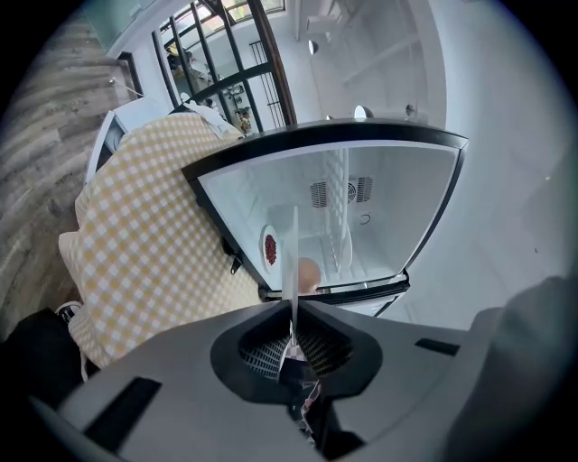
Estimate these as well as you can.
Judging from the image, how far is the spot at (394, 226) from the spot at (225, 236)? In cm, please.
They're about 45.0 centimeters apart.
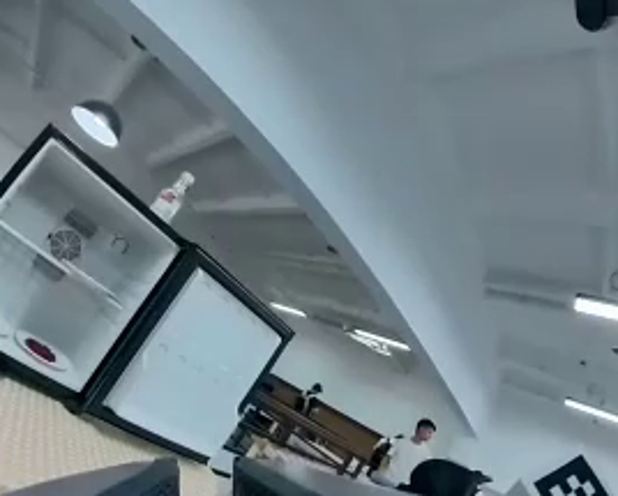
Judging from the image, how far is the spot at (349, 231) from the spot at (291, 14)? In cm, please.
They're about 144.0 centimeters apart.
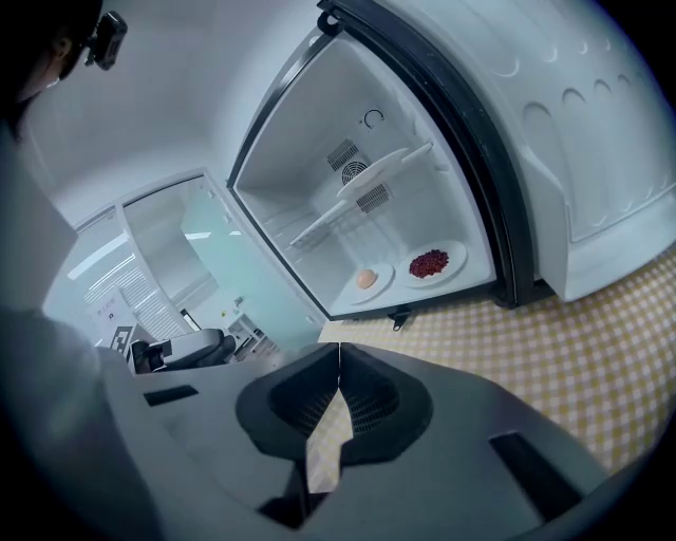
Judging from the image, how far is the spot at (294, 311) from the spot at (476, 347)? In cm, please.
They're about 178.0 centimeters apart.
